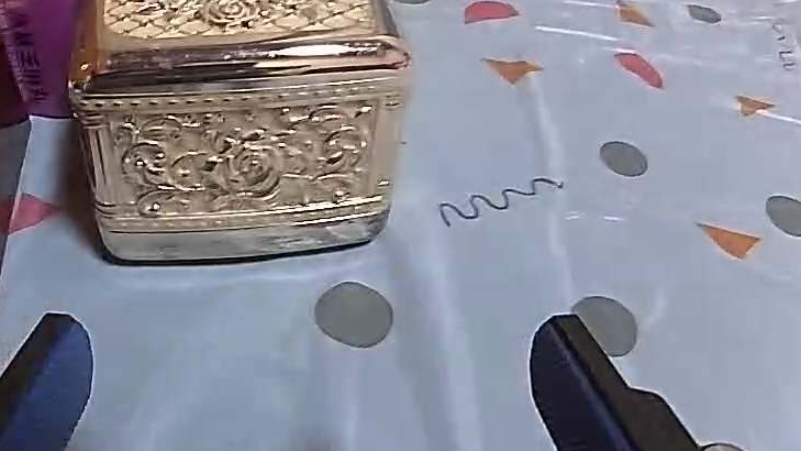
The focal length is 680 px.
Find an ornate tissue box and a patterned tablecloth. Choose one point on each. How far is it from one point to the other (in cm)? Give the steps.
Ornate tissue box: at (236, 80), depth ≈ 22.1 cm
Patterned tablecloth: at (654, 135), depth ≈ 34.7 cm
Gap across the image ≈ 21.9 cm
Depth gap = 34.7 − 22.1 = 12.6 cm
Straight-line distance = √(gap across the image² + depth gap²) = √(21.9² + 12.6²) = 25.3 cm
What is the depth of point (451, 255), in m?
0.282
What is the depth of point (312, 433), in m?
0.216
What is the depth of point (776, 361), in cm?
22.6
